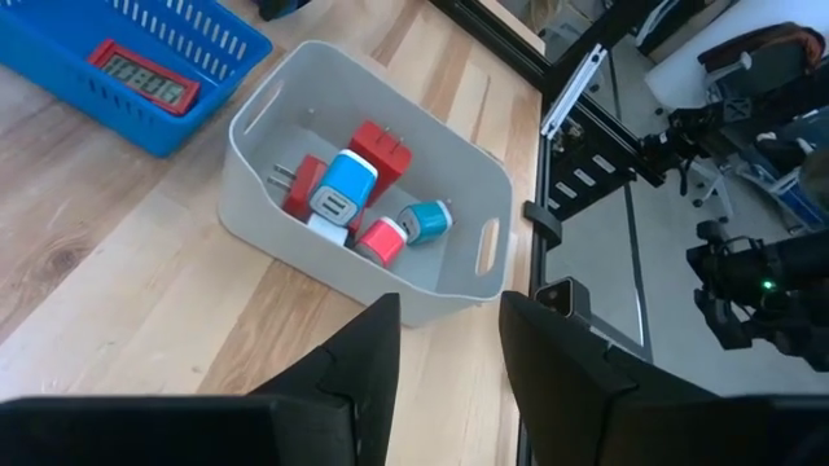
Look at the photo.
[request] If you cut the photo in half but wanted to keep the blue tray at pixel (194, 38), which half would you keep, left or right?
[reply] left
[request] In a horizontally flipped print of this photo, which half, left or right, should you tell a friend to check for the part of the pale grey tray at pixel (266, 201)?
[reply] right
